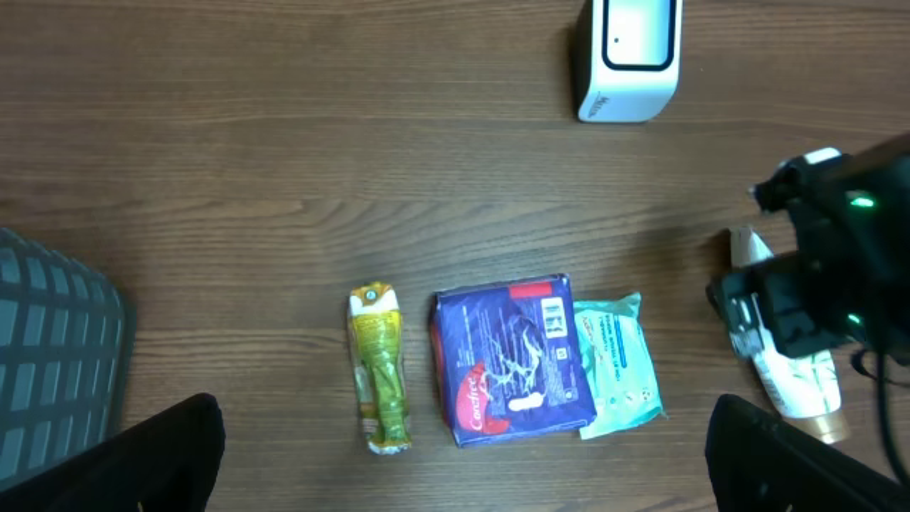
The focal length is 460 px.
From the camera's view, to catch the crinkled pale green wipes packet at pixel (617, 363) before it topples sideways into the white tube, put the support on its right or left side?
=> right
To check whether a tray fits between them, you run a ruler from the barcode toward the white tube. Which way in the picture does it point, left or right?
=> right
